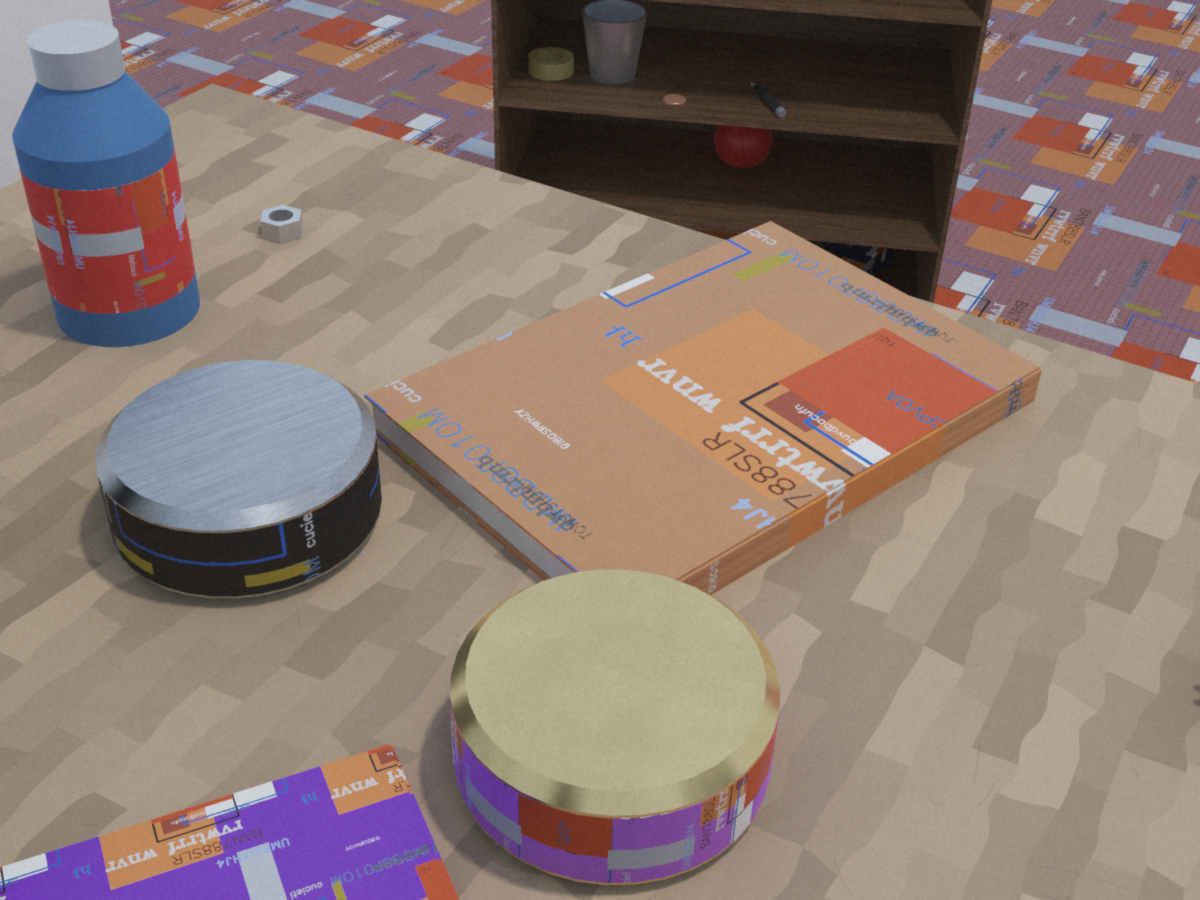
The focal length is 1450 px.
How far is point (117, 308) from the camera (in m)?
0.53
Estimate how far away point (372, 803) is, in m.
0.37
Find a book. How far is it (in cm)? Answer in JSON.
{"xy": [700, 412], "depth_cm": 49.5}
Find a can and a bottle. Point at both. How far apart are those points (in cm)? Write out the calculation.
Can: at (613, 726), depth ~ 35.6 cm
Bottle: at (103, 192), depth ~ 50.5 cm
Difference in the image plane ~ 23.7 cm
Depth difference = 50.5 - 35.6 = 14.9 cm
Straight-line distance = sqrt(difference in the image plane**2 + depth difference**2) = sqrt(23.7**2 + 14.9**2) = 28.0 cm
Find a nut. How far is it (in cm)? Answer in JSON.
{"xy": [281, 224], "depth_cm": 60.2}
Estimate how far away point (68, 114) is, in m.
0.49
